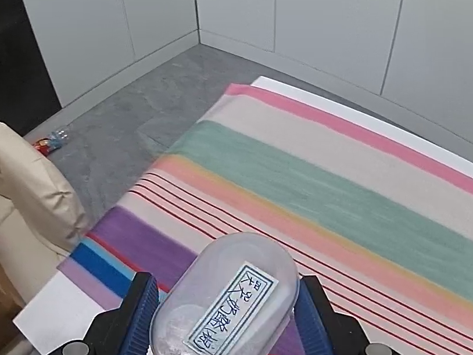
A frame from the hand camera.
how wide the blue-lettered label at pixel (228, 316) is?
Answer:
I'd say 0.5 in.
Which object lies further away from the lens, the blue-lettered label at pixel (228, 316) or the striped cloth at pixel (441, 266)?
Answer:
The striped cloth, it's more distant.
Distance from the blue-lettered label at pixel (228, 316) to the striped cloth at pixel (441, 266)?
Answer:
Best guess: 14.2 in.
